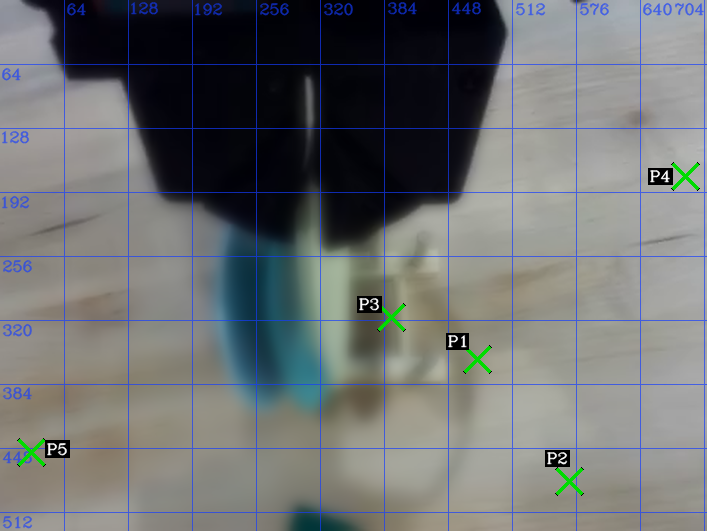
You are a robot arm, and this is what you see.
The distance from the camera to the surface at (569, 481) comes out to 325 mm.
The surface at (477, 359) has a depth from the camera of 345 mm.
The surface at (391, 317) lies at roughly 353 mm from the camera.
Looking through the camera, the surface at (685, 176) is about 365 mm away.
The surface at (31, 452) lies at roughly 346 mm from the camera.
